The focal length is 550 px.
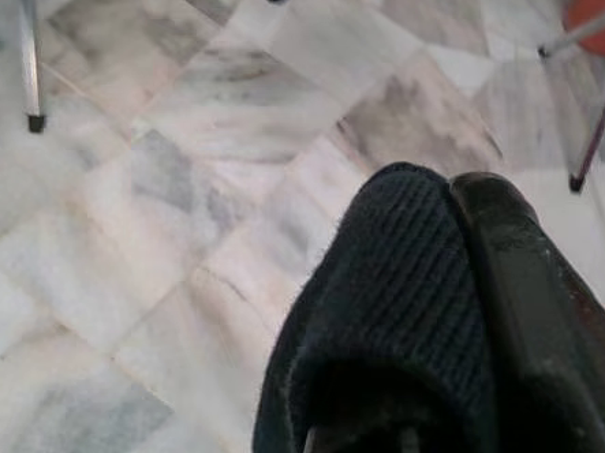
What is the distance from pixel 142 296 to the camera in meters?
0.909

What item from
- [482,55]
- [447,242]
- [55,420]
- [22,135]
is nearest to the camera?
[447,242]

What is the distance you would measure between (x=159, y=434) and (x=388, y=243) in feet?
2.738

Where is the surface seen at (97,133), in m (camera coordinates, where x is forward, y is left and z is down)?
(1.047, 0.370, -0.171)

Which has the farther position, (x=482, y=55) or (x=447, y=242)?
(x=482, y=55)

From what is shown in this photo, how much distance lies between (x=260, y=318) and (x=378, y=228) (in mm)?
857

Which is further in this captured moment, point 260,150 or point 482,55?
point 482,55

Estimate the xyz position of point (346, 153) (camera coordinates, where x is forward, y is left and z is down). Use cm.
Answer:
(108.6, -8.7, -14.3)

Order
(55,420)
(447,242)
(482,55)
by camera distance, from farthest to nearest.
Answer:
(482,55), (55,420), (447,242)

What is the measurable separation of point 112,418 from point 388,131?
2.330 ft

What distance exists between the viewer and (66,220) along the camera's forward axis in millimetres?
960

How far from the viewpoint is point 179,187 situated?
3.314 ft

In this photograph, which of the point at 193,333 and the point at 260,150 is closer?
the point at 193,333

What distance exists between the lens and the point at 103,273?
922 mm

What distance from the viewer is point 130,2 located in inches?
48.36

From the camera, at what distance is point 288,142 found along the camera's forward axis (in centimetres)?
108.3

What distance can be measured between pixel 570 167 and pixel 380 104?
425 mm

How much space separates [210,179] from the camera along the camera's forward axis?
1.024 m

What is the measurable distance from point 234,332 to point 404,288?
857 mm

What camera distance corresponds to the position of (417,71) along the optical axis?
1.224 m

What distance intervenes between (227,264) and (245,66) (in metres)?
0.458

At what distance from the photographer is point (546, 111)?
47.71 inches

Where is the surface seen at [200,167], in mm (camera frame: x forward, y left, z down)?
(1035, 184, -109)
